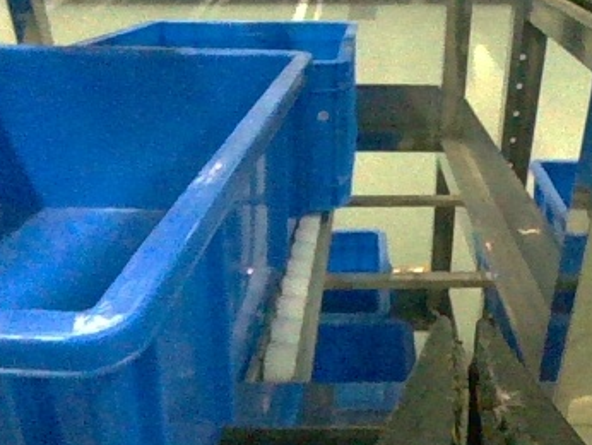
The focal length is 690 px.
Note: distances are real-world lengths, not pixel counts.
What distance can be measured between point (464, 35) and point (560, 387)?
69.5 centimetres

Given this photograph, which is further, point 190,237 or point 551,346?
point 551,346

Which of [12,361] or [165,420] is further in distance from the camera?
[165,420]

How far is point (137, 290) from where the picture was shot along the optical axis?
0.255 meters

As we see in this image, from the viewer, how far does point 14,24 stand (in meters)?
1.062

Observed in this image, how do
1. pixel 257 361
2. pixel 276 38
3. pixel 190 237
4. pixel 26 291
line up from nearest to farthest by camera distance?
pixel 190 237, pixel 257 361, pixel 26 291, pixel 276 38

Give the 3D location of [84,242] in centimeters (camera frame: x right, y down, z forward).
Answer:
(-19.7, 1.8, 68.9)

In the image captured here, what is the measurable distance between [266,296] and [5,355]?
323 millimetres

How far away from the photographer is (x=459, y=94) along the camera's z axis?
103.0 cm

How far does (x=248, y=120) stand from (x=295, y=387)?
18.0cm

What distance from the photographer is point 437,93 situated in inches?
41.24

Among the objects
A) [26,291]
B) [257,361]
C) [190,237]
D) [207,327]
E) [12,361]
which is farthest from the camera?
[26,291]

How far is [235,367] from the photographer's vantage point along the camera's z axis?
0.443m

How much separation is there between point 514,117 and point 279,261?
1.832ft

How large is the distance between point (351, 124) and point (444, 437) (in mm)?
759

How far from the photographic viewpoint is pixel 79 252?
670 mm

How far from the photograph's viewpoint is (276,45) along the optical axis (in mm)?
1038

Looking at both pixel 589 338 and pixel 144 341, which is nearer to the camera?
pixel 144 341

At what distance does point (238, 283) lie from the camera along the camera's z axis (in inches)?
17.17

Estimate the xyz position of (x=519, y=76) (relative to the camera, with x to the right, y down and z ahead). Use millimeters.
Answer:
(331, -217, 975)

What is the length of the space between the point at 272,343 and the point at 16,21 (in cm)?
76.2

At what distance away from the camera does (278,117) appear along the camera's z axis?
19.11 inches

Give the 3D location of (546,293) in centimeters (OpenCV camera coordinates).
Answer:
(21.8, 6.3, 57.8)
